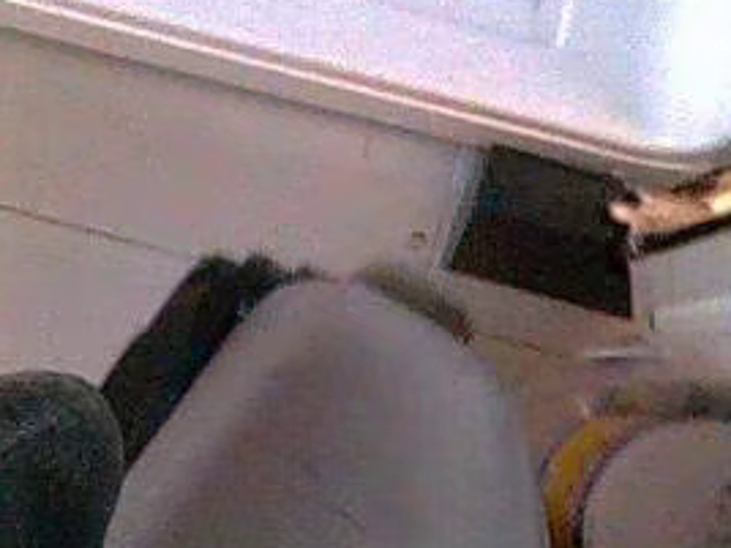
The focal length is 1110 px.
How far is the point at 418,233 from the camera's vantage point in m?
0.563

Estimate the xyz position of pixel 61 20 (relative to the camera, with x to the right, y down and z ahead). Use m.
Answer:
(-0.127, -0.105, 0.468)

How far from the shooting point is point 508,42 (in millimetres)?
448

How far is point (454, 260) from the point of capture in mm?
551

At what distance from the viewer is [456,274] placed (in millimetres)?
567

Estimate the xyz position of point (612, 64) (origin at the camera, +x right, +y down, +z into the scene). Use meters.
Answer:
(0.098, -0.083, 0.443)

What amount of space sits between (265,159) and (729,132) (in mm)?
249

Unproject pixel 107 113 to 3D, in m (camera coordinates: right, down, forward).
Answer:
(-0.128, -0.079, 0.554)

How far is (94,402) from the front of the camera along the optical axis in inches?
3.84

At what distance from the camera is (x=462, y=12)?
1.463 feet

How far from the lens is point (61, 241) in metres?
0.568

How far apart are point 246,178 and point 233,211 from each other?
0.018 metres

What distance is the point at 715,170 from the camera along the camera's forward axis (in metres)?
0.401

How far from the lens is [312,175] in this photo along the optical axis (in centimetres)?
55.8
